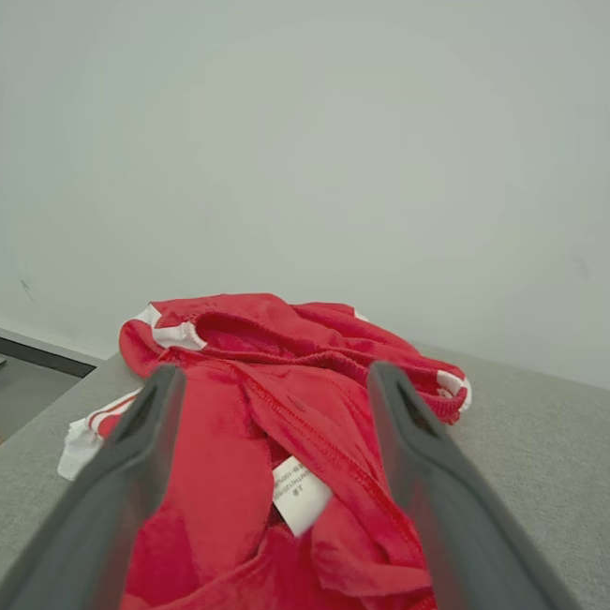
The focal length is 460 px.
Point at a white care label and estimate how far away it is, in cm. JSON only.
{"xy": [300, 491], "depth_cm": 20.6}
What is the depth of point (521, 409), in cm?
37.2
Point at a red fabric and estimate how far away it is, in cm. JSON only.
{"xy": [242, 589], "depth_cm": 17.2}
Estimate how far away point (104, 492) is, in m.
0.071
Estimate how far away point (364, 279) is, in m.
0.674
